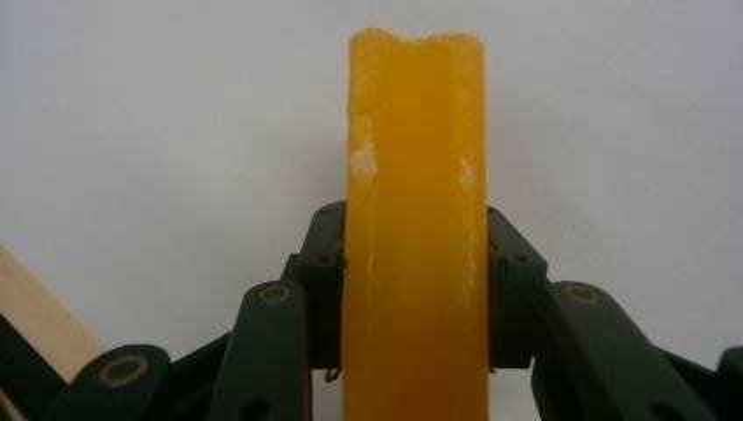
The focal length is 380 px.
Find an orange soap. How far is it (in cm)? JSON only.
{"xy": [414, 341], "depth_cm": 7.5}
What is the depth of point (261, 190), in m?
0.16
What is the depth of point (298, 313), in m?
0.07
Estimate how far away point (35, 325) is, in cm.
15.3
